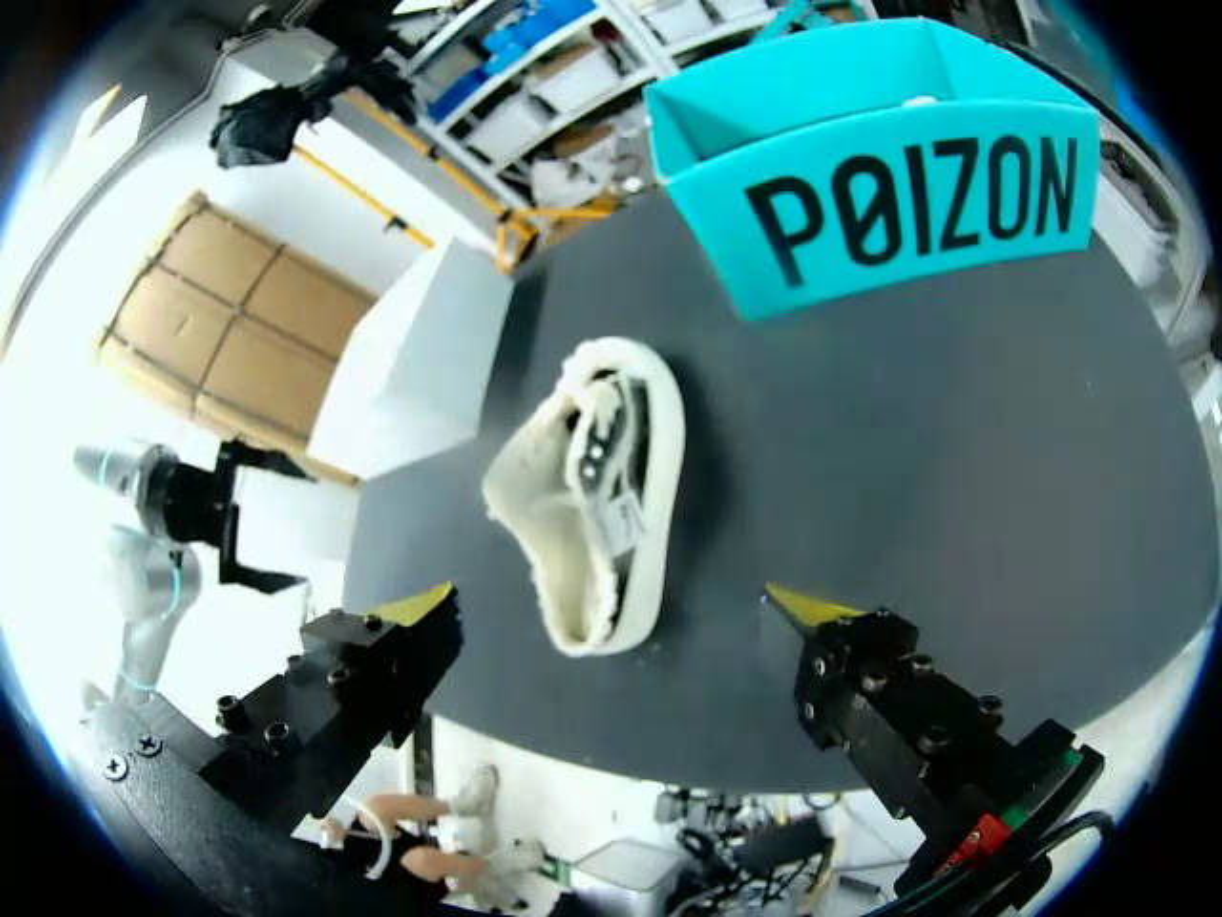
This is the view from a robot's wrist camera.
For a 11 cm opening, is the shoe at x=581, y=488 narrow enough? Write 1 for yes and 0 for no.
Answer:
0
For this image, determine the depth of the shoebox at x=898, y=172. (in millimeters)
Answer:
That's 165 mm.
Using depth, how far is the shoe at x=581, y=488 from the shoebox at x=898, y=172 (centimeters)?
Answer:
Best guess: 30.0 cm.
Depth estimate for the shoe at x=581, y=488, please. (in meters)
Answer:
About 0.246 m from the camera.
